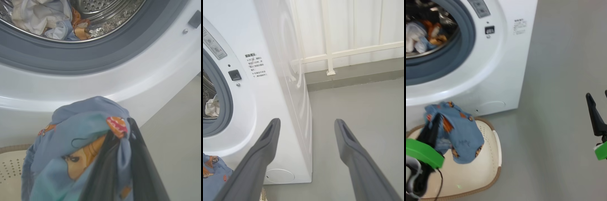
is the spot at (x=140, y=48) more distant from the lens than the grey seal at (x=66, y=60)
No
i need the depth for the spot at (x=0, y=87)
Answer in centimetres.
~24.0 cm
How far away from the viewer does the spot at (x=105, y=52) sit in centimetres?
~24.9 cm
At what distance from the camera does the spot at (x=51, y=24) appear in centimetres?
~28.4 cm
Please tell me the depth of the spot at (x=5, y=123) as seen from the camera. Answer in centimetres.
~29.0 cm
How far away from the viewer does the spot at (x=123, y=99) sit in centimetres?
~29.9 cm
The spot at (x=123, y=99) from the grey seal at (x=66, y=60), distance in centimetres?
~13.9 cm
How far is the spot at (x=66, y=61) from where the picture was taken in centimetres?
~24.7 cm
